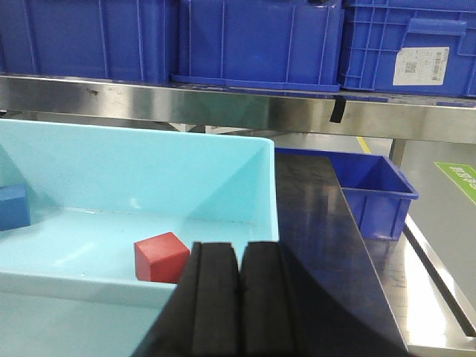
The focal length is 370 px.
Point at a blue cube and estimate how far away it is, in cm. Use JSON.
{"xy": [13, 207], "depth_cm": 37.3}
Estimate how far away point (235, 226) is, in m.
0.41
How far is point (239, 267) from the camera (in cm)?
10.3
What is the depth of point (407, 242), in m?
1.15
